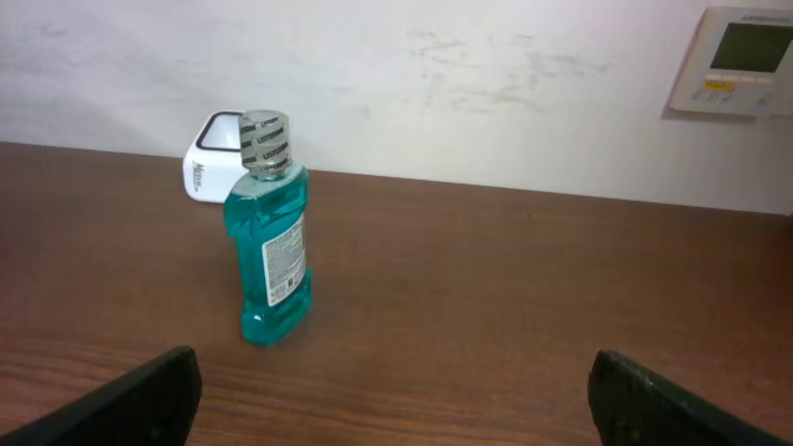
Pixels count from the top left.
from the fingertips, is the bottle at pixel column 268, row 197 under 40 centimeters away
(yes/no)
yes

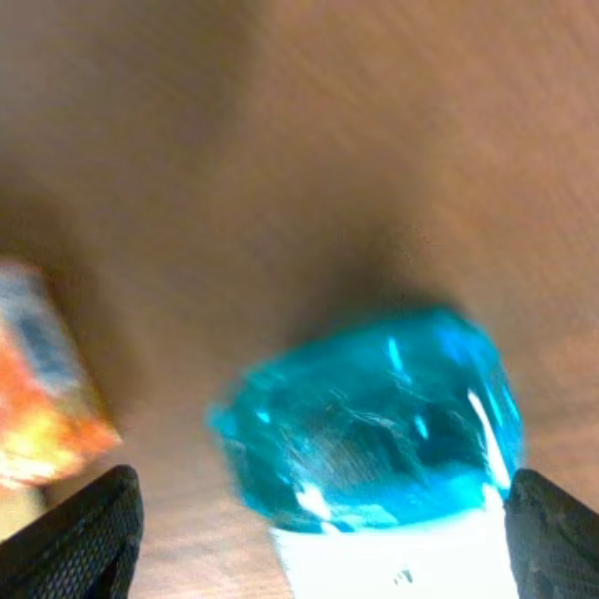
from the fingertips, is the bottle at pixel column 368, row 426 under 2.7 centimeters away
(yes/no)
no

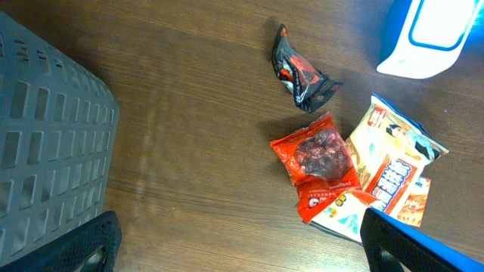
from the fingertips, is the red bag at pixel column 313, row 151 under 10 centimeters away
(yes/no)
no

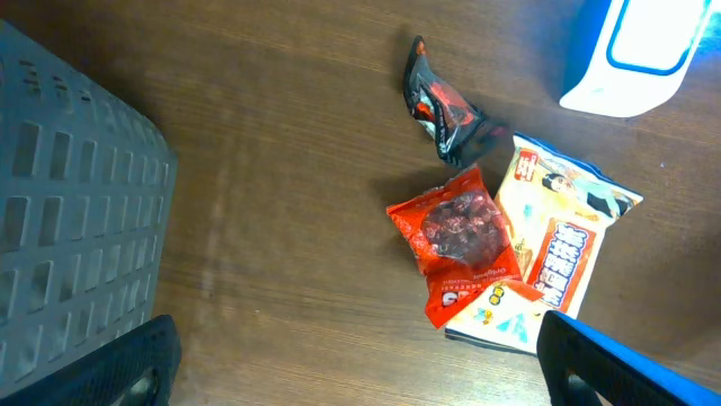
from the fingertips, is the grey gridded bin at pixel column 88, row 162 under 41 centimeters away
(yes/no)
yes

